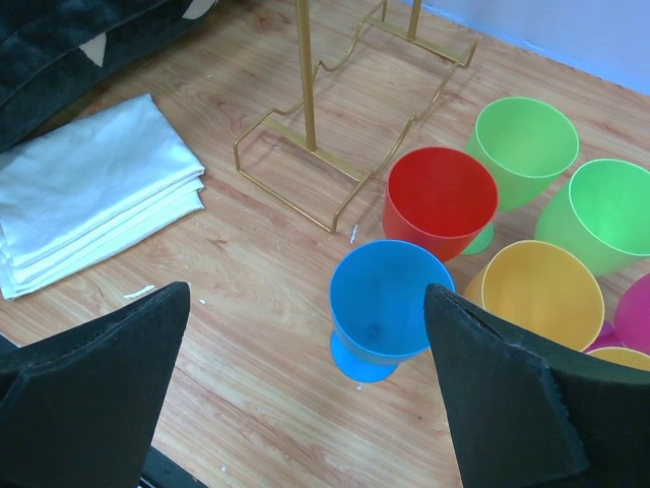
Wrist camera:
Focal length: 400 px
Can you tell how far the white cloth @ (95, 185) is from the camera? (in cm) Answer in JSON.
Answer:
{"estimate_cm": 47.2}
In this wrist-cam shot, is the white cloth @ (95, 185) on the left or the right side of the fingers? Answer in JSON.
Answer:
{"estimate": "left"}
